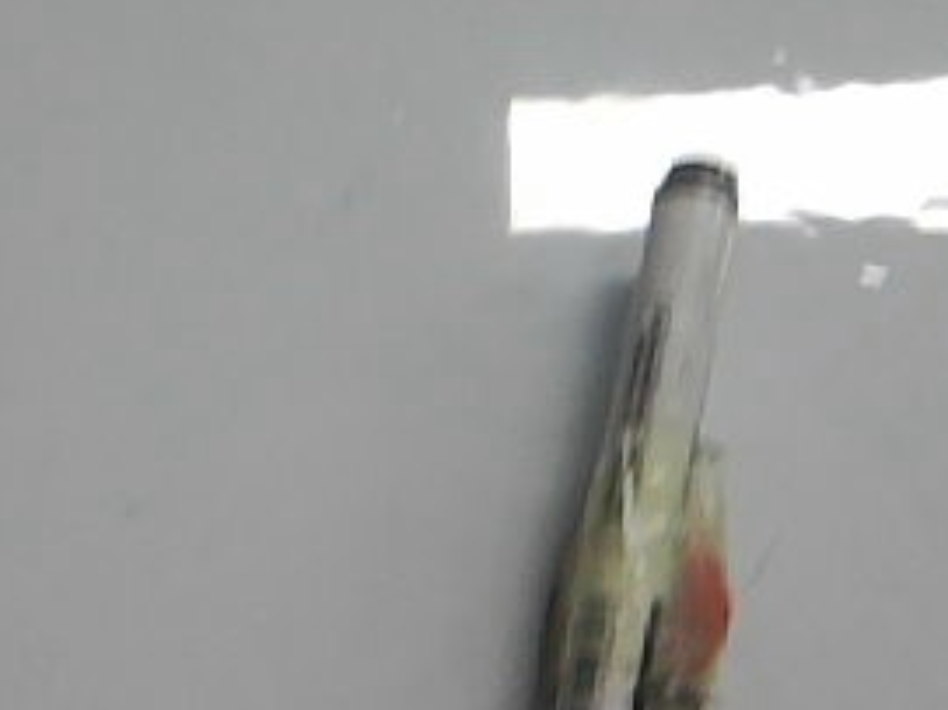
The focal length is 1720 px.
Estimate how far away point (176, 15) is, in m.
0.346
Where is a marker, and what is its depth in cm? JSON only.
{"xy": [645, 603], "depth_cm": 27.9}
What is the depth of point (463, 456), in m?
0.313
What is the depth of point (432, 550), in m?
0.307
